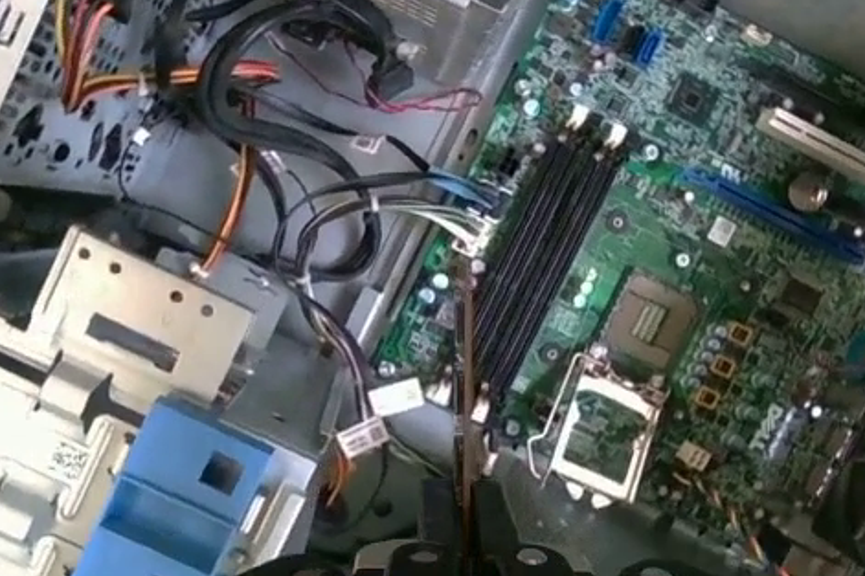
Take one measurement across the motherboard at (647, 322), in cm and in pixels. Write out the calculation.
True size ≈ 24.6 cm
Edge pixels: (563, 479), (796, 48)
Size in pixels = sqrt((796 - 563)^2 + (479 - 48)^2) = 490 px
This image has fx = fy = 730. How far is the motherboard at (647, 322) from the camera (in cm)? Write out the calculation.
Depth = focal length * true size / size in pixels = 730 * 24.6 / 490 = 36.6 cm
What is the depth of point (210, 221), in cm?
37.0
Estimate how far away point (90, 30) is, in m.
0.215
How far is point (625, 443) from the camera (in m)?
0.378
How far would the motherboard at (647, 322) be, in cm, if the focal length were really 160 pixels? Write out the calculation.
Depth = focal length * true size / size in pixels = 160 * 24.6 / 490 = 8.0 cm
